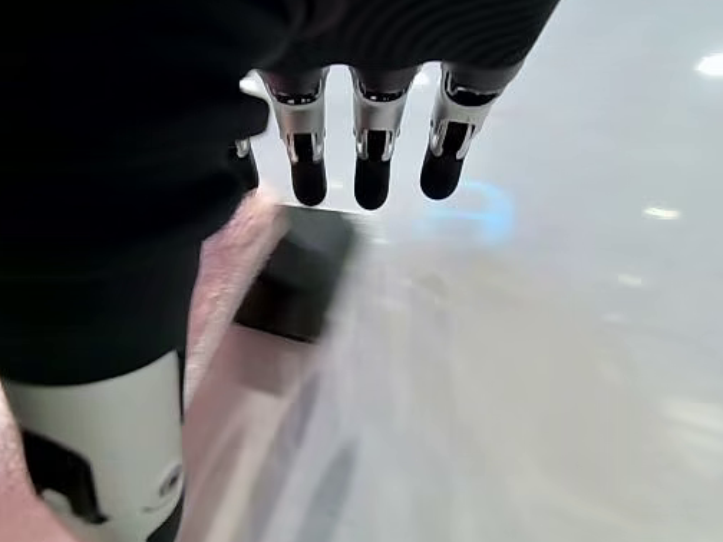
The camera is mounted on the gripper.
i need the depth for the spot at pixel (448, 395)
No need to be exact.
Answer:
Maybe 0.21 m.
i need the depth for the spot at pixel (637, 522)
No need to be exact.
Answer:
Maybe 0.16 m.
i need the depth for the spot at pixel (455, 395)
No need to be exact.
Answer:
Maybe 0.21 m.
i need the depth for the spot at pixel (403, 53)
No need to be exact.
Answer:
Maybe 0.09 m.
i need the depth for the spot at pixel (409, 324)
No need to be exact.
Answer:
Maybe 0.23 m.
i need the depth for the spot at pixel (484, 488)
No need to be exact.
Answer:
Maybe 0.19 m.
